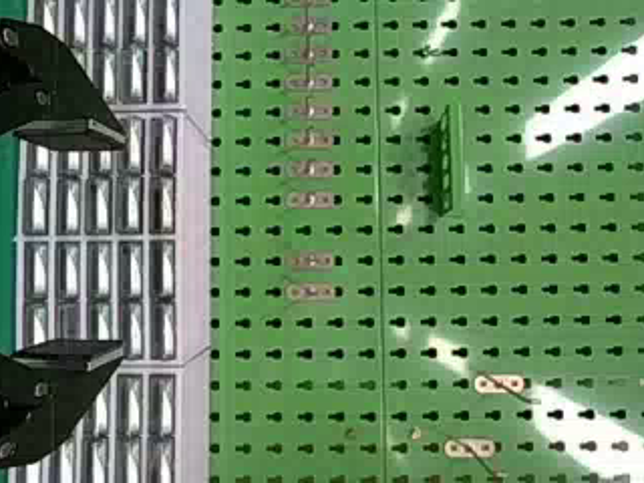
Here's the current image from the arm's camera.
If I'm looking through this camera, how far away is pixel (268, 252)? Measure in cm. It's about 71.1 cm away.
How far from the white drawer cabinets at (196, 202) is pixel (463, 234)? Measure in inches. I get 16.8 in.
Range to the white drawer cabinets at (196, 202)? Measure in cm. It's about 63.2 cm away.
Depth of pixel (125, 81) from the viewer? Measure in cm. Close to 56.9 cm.
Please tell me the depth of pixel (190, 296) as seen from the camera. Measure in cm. Somewhere near 59.5 cm.
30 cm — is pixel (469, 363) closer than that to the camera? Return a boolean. false
